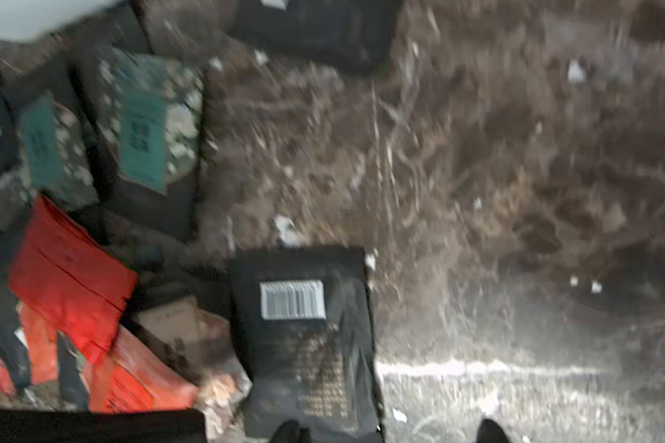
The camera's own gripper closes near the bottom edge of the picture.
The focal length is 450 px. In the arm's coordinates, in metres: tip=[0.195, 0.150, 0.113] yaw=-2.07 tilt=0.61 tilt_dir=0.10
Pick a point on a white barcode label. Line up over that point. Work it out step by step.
White barcode label: pixel (289, 298)
Where the gripper would land: (470, 315)
Gap right in the picture ≈ -0.090 m
Gap up in the picture ≈ -0.001 m
Picture right, in the arm's axes = (cos(yaw), sin(yaw)) = (cos(-2.07), sin(-2.07)) = (-0.479, -0.878)
Picture up, in the arm's axes = (-sin(yaw), cos(yaw)) = (0.878, -0.479)
Move = gap right × picture right + gap up × picture up = -0.090 × (-0.479, -0.878) + (-0.001) × (0.878, -0.479) = (0.042, 0.079) m
Goal = tip + move = (0.195, 0.150) + (0.042, 0.079) = (0.237, 0.229) m
Length of the move = √(0.042² + 0.079²) = 0.089 m
Lined up already (within 0.02 m)? 0.089 ≥ 0.02, so no
